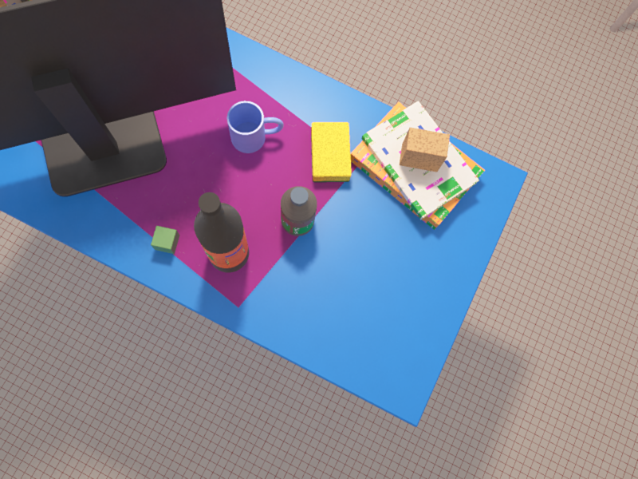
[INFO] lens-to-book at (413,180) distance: 1130 mm
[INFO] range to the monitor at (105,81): 963 mm
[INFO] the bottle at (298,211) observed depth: 1031 mm
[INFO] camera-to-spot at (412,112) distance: 1166 mm
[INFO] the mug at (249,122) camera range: 1193 mm
